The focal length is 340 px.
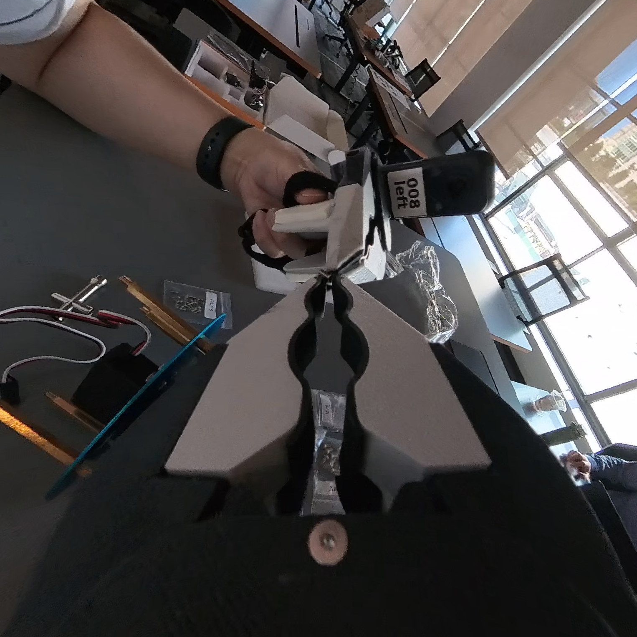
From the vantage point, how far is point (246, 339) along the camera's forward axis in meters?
0.10

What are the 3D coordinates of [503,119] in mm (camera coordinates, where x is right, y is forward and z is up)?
(2441, 4197, 2611)

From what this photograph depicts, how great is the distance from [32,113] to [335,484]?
17.11 inches

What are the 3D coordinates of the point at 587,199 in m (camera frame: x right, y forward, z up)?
(2.775, 3.277, 1.227)

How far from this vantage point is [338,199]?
0.18 metres

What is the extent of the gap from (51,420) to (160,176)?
0.873 feet

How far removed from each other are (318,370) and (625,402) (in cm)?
352.4

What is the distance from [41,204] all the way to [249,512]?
332 millimetres

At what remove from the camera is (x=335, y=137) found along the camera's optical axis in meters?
1.45

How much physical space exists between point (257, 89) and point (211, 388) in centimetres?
159.4

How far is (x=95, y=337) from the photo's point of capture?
0.833 feet

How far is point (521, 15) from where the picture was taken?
4171 millimetres

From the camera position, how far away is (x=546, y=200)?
11.931 ft

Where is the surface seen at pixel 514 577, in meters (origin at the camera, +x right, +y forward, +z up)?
(0.027, 0.046, -0.036)

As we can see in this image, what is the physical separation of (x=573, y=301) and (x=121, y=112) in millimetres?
2715

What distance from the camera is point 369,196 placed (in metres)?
0.21

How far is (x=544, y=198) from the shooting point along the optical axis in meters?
3.65

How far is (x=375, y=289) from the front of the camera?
50.1 cm
